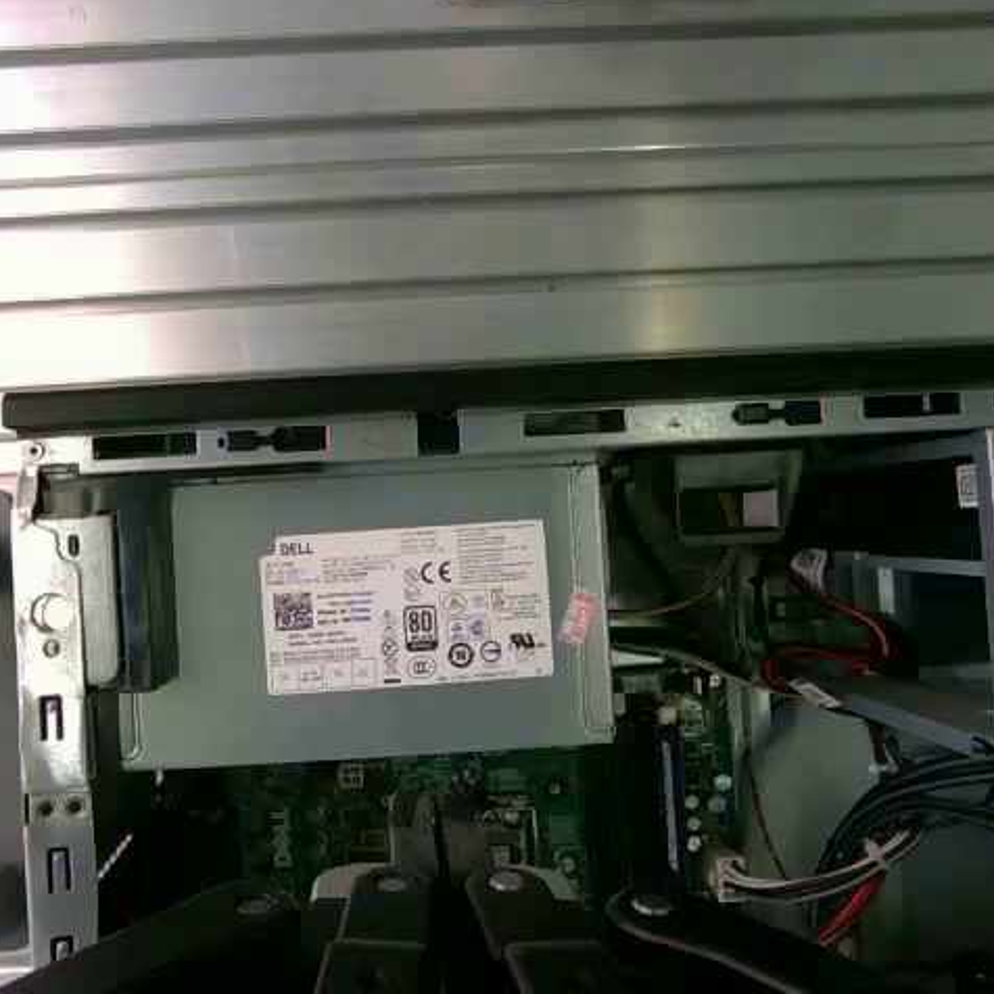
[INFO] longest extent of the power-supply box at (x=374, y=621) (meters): 0.115
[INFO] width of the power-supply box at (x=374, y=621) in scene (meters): 0.077
